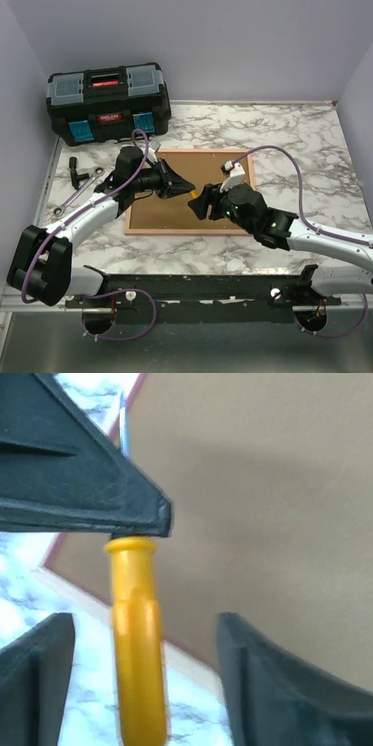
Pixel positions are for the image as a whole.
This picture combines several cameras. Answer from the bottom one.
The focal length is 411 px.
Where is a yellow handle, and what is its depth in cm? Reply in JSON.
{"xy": [137, 661], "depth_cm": 13.0}
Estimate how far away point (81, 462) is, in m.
0.143
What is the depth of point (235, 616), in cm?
13.7
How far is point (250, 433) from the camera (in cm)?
33.7
